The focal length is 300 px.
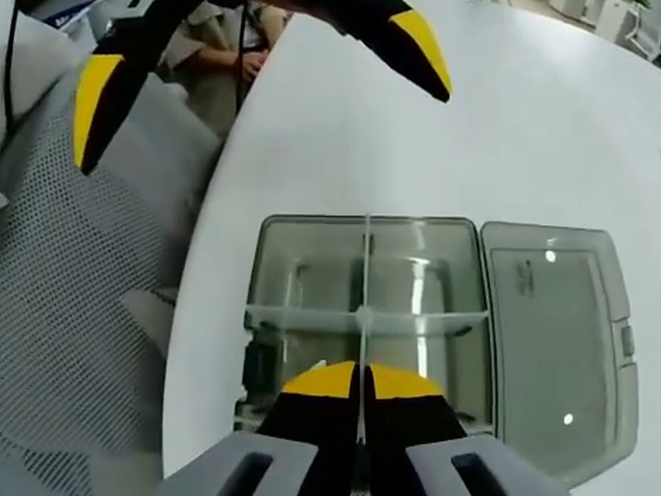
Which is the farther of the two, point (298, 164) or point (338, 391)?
point (298, 164)

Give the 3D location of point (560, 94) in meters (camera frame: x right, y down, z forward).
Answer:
(0.288, -0.194, 0.254)

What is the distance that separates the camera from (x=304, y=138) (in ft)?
0.817

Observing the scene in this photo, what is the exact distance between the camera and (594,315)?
12.7cm

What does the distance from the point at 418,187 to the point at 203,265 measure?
0.169 metres

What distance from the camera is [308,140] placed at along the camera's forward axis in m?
0.247

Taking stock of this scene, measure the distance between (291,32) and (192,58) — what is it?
0.463m

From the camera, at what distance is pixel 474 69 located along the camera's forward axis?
28.1 centimetres

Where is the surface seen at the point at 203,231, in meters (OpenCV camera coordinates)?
(-0.099, -0.011, 0.217)

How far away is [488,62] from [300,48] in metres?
0.253

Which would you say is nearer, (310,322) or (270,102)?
(310,322)

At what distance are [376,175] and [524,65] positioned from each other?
12.10 inches

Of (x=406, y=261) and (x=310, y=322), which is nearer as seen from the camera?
(x=310, y=322)

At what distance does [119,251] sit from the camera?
0.595ft

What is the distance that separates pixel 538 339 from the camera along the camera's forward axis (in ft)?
0.423

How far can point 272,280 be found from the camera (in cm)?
16.9

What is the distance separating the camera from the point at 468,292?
14.7 centimetres

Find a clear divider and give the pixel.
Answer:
(364, 275)
